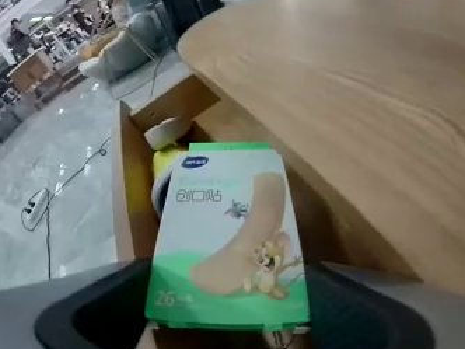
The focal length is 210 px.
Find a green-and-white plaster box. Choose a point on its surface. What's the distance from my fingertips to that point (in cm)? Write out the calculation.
Where the fingertips would meet: at (211, 256), depth ~ 10.7 cm
Green-and-white plaster box: at (227, 233), depth ~ 9.5 cm
Ahead = object depth - fingertip depth = 9.5 - 10.7 = -1.2 cm
Right of the fingertips ~ 0.8 cm
Down from the fingertips ~ -1.7 cm
Distance = sqrt(ahead**2 + right**2 + down**2) = sqrt((-1.2)**2 + 0.8**2 + (-1.7)**2) = 2.2 cm
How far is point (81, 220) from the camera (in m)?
0.772
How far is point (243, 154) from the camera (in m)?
0.119
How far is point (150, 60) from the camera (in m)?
1.904
